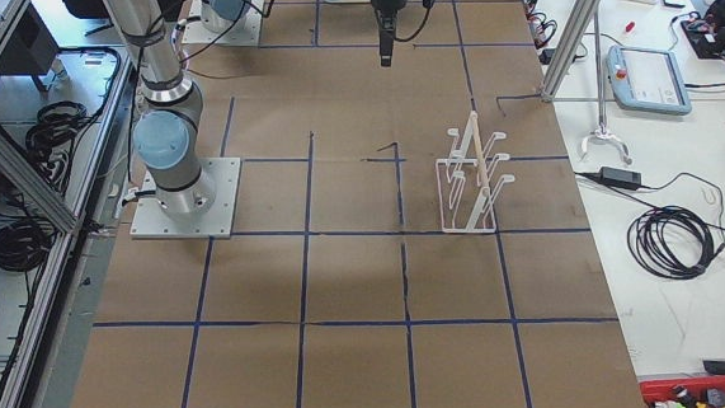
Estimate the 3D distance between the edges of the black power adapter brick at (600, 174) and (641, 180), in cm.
11.5
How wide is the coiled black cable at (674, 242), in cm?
23.3
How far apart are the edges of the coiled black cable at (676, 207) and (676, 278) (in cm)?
21.7
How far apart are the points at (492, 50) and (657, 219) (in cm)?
72.1
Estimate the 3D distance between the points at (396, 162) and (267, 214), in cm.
38.4
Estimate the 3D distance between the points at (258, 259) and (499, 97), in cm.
87.5
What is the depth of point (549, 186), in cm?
124.9
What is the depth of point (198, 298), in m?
1.097
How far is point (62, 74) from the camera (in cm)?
242.1
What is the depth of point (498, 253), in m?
1.148
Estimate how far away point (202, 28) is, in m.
1.562
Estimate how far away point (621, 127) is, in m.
1.453
